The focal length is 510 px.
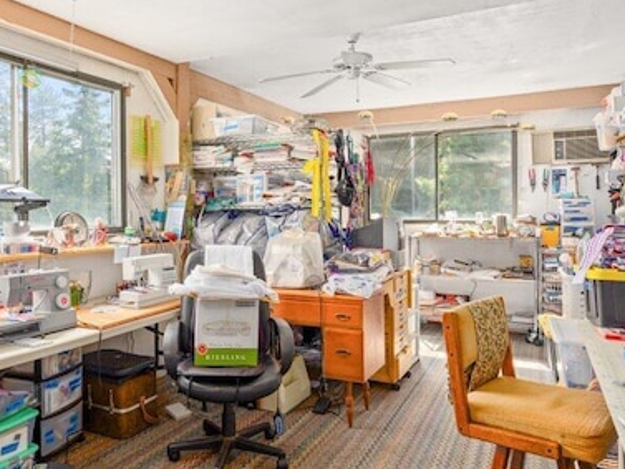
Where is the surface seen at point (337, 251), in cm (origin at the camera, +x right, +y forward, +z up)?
(17, 381, -12)

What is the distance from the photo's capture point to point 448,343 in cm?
172

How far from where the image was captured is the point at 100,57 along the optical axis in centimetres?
330

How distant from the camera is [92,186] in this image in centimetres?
342

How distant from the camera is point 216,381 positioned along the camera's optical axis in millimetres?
2367

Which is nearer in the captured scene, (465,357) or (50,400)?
(465,357)

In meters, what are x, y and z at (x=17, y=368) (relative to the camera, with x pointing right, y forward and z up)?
(-1.58, 2.58, -0.72)

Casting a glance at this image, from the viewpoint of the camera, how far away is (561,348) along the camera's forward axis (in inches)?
90.9

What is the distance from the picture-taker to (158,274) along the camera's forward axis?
297 centimetres

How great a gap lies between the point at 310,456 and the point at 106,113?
8.71 ft

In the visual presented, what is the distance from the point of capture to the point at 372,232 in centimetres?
413

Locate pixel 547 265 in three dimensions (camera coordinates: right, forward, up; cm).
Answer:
(223, 525, -30)

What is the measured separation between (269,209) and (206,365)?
1.60m

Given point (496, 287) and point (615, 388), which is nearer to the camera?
point (615, 388)

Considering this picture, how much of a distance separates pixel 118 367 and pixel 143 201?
4.55ft

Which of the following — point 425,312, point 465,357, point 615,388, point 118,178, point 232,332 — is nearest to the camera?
point 615,388

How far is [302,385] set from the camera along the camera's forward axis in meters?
3.37

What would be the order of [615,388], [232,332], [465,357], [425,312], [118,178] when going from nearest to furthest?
[615,388] < [465,357] < [232,332] < [118,178] < [425,312]

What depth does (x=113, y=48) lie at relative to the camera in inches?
133

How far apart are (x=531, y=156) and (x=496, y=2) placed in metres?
3.16

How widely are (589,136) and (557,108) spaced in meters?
0.42

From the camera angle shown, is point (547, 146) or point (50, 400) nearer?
point (50, 400)

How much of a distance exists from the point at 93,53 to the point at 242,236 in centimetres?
162
